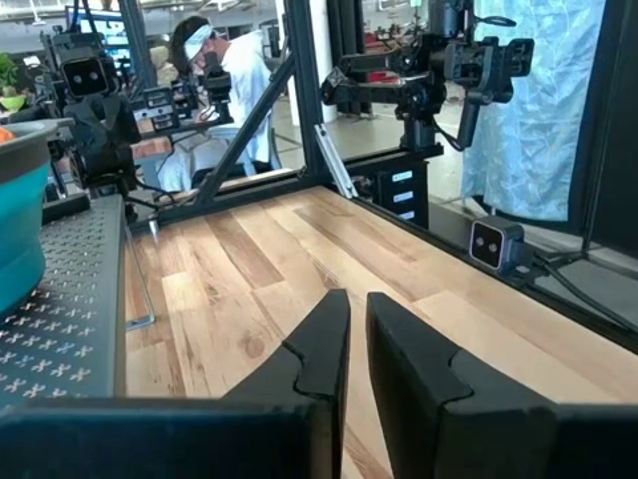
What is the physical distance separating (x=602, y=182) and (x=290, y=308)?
2561 mm

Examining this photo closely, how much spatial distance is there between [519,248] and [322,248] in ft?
0.813

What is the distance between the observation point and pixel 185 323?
451mm

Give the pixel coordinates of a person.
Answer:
[247, 75]

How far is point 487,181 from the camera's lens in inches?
127.61

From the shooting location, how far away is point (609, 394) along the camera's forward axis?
0.299 metres

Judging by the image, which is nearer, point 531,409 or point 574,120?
point 531,409

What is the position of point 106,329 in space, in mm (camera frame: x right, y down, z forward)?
(-96, 41, 193)

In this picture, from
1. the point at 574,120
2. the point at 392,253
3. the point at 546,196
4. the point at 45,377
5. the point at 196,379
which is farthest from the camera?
the point at 546,196

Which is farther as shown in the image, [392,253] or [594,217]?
[594,217]

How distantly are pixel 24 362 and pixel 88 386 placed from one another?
0.141ft

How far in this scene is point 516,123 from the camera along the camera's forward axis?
2822mm

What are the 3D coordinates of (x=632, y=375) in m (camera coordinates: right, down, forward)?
(0.229, 0.100, 0.311)

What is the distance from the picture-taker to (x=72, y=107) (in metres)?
0.514

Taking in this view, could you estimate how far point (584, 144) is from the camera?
8.158 feet

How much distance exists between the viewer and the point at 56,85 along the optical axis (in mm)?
530

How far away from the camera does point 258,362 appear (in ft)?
1.241

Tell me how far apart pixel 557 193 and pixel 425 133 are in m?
2.209
